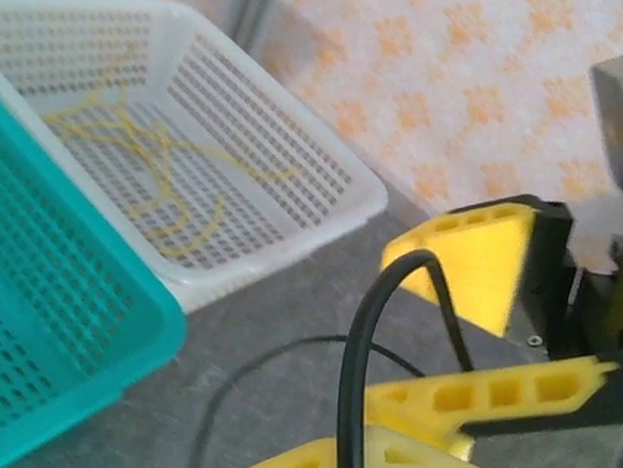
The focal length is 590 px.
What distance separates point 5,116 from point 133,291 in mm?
165

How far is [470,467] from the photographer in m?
0.07

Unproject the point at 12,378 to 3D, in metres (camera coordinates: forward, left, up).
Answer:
(0.397, 0.197, -0.096)

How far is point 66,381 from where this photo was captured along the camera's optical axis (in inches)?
16.14

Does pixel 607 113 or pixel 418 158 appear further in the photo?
pixel 418 158

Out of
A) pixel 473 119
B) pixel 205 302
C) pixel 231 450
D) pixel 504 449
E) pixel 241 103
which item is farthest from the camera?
pixel 473 119

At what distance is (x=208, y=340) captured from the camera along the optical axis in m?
0.48

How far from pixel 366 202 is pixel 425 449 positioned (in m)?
0.46

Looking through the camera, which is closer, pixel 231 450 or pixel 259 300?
pixel 231 450

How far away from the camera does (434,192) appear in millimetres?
758

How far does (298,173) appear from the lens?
604 millimetres

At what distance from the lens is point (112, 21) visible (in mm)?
609

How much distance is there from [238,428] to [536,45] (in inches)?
19.70

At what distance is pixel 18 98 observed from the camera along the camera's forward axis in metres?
0.44

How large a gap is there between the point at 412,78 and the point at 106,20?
0.35 metres

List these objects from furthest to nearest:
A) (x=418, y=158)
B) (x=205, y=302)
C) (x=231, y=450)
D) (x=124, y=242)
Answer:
(x=418, y=158)
(x=205, y=302)
(x=231, y=450)
(x=124, y=242)

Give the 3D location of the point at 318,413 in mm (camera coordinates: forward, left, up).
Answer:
(476, -6, -147)

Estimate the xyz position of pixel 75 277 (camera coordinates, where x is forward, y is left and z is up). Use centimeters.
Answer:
(39.7, 15.6, -2.9)

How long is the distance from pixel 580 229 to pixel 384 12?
1.158 feet

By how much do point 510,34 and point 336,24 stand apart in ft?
0.75

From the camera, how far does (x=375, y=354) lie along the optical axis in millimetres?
549

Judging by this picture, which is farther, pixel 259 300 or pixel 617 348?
pixel 259 300

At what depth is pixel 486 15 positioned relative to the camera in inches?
25.47
